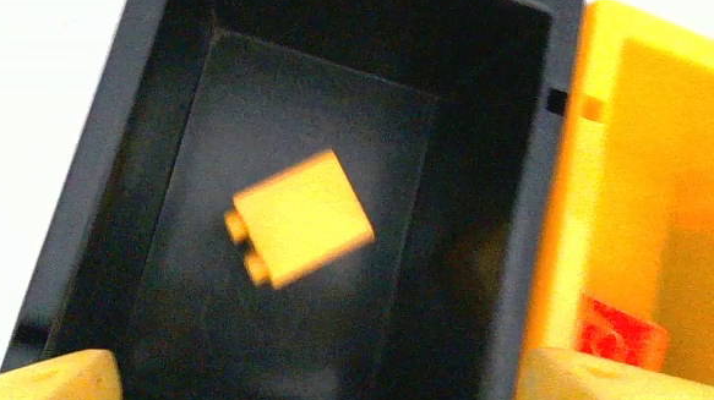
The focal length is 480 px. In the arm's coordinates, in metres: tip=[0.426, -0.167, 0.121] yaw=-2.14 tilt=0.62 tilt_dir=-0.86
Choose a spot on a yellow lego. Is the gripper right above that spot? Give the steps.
Yellow lego: at (301, 217)
Spot straight below the gripper: (266, 318)
Offset right in the image ≈ 0.008 m
Offset up in the image ≈ 0.037 m
Image right, in the arm's axes = (cos(yaw), sin(yaw)) = (cos(-2.14), sin(-2.14)) = (-0.539, -0.842)
Image up, in the arm's axes = (-sin(yaw), cos(yaw)) = (0.842, -0.539)
Move = offset right * image right + offset up * image up = 0.008 * (-0.539, -0.842) + 0.037 * (0.842, -0.539) = (0.027, -0.027) m
Target = tip + move = (0.426, -0.167) + (0.027, -0.027) = (0.453, -0.194) m
Distance to move = sqrt(0.027^2 + (-0.027)^2) = 0.038 m
Lined up (within 0.02 m)? 0.038 >= 0.02, so no
